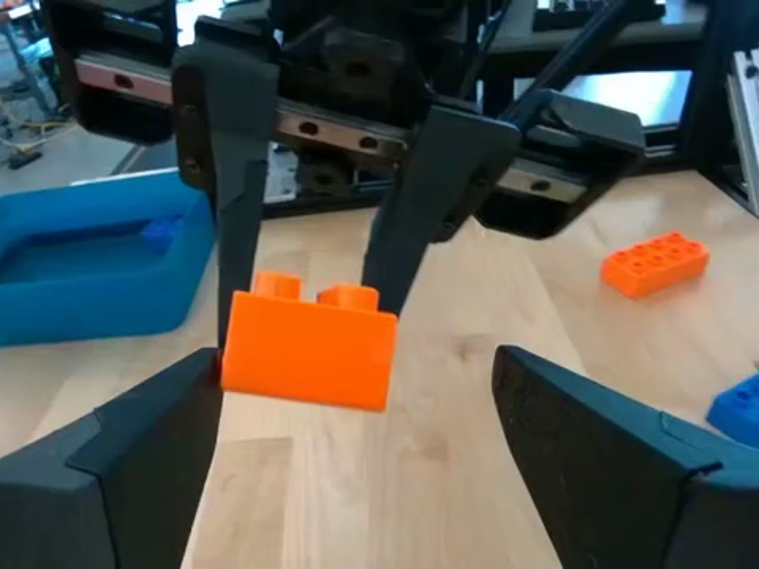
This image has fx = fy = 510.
After the wrist spins the camera 360 degrees about its viewing axis, where does the orange brick located at x=664, y=261 appear, right or left?
[A] left [B] right

B

Which way should I slide the picture under the crop box to centre the orange brick located at x=664, y=261, right or left?
[A] right [B] left

B

